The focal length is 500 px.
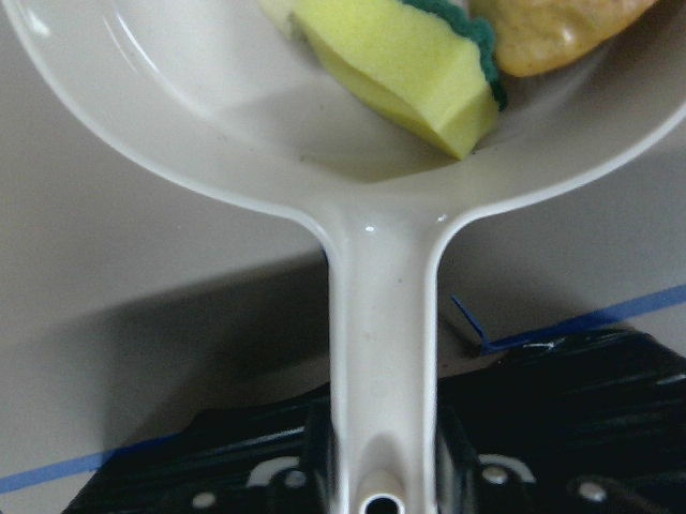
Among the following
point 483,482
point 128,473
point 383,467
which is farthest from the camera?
point 128,473

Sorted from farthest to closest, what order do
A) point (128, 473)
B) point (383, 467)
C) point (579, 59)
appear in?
1. point (128, 473)
2. point (579, 59)
3. point (383, 467)

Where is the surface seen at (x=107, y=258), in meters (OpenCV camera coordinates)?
(-0.113, 0.000, 0.237)

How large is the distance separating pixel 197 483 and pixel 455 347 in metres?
0.136

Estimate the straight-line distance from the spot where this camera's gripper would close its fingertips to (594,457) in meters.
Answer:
0.076

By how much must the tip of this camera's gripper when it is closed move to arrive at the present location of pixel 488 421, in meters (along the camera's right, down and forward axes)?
(0.047, 0.009, 0.045)

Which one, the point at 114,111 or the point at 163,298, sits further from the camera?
the point at 163,298

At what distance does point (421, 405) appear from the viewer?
5.50 inches

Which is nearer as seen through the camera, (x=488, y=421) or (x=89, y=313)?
(x=488, y=421)

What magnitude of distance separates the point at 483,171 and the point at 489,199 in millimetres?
32

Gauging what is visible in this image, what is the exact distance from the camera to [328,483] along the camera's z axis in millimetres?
134

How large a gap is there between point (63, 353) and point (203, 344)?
72 millimetres

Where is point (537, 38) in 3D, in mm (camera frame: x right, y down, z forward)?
(67, -77, 172)

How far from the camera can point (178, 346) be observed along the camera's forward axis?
9.91 inches

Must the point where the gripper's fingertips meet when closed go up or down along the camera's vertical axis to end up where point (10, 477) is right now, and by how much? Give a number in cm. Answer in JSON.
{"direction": "down", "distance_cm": 6.4}

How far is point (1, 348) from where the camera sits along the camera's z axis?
0.251m

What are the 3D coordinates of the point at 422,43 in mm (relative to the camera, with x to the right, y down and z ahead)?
(27, -74, 170)

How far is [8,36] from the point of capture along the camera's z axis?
0.208m

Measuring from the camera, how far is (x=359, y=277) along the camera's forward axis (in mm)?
140

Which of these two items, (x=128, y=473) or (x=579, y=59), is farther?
(x=128, y=473)

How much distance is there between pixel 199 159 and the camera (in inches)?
6.76

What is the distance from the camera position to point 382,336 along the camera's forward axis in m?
0.140

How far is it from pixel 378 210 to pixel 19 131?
6.92 inches

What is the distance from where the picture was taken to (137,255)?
23.7cm

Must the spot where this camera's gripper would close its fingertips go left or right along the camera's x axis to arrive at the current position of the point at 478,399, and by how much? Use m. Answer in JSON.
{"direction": "right", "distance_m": 0.047}

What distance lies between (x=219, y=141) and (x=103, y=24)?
5.5 centimetres

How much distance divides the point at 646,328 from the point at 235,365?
0.208 metres
